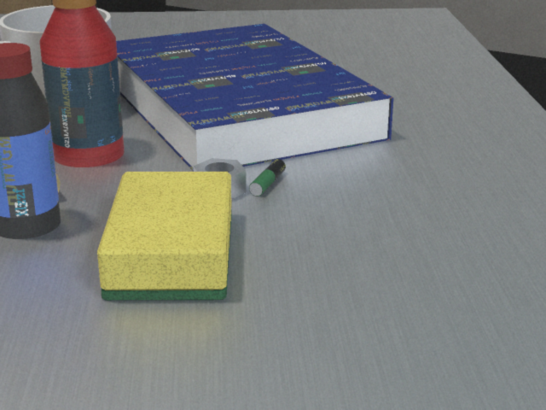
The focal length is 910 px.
point-to-point distance the sponge at pixel [167, 237]–the book at pixel [247, 96] (centimeters):
22.8
the sponge at pixel [167, 237] depth (from camera) (centimeters):
50.4
the book at pixel [247, 96] observed depth (centimeters):
70.4
camera proximity the bottle at pixel [82, 85] vs the surface at [197, 225]:
surface at [197, 225]
